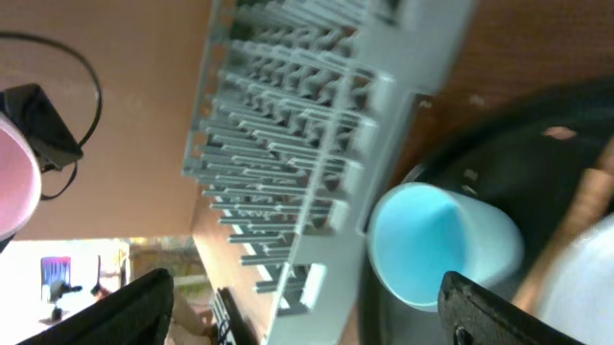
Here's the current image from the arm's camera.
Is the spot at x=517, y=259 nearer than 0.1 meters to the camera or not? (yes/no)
No
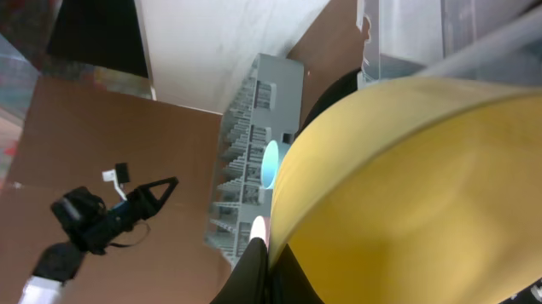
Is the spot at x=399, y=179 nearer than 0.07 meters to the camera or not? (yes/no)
No
